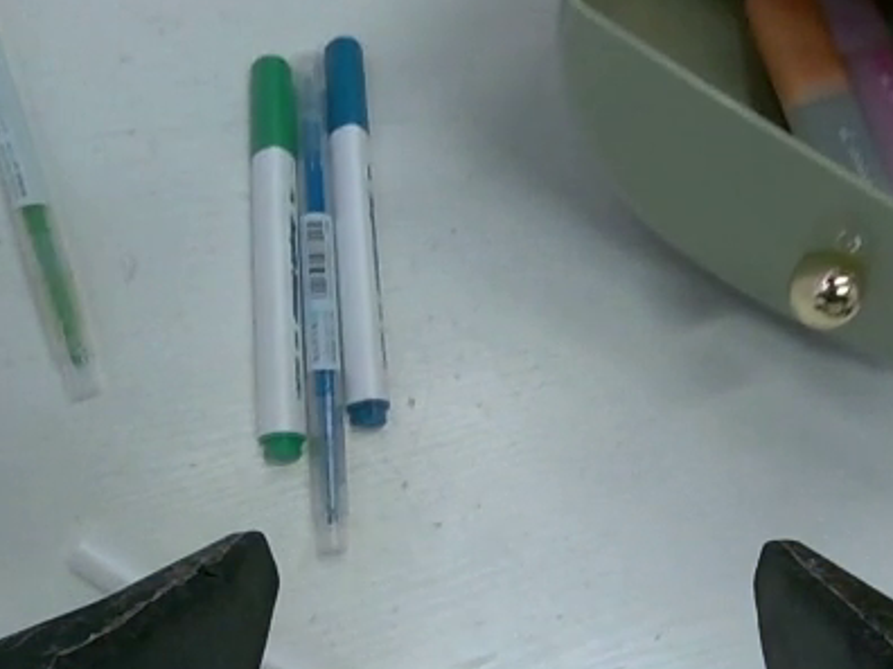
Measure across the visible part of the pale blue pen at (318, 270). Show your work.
Physical size ≈ 14.8 cm
Opposite edges: (308, 80), (333, 550)
Size in the image = sqrt((333 - 308)^2 + (550 - 80)^2) = 471 px
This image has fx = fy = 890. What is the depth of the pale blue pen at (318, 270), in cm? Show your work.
Depth = focal length * physical size / size in the image = 890 * 14.8 / 471 = 28.0 cm
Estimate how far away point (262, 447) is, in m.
0.261
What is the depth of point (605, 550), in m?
0.293
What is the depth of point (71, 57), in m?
0.258
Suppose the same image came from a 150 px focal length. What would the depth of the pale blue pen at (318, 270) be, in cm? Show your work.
Depth = focal length * physical size / size in the image = 150 * 14.8 / 471 = 4.7 cm
